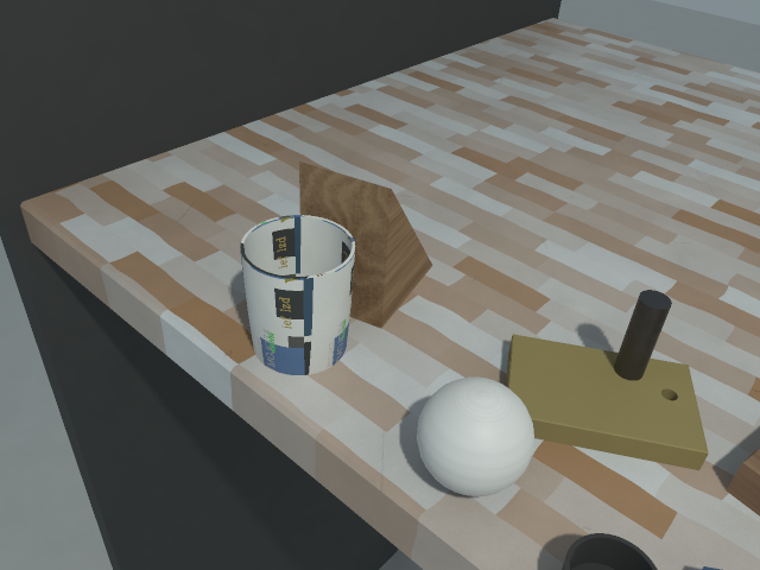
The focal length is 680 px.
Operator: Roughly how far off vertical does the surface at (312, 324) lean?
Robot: 2 degrees
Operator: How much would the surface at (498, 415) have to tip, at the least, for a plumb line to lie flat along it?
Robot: 67 degrees
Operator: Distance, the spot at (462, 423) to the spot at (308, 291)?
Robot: 8 cm
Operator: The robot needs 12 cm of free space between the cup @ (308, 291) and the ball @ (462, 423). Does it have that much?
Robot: nope
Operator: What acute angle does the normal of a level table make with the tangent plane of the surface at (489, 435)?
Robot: 51 degrees
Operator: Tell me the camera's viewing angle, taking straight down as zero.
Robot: 53 degrees
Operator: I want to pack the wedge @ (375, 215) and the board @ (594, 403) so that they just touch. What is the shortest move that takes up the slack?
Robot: 6 cm
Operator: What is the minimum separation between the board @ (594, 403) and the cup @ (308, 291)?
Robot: 7 cm
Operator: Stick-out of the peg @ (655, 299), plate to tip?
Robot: 4 cm
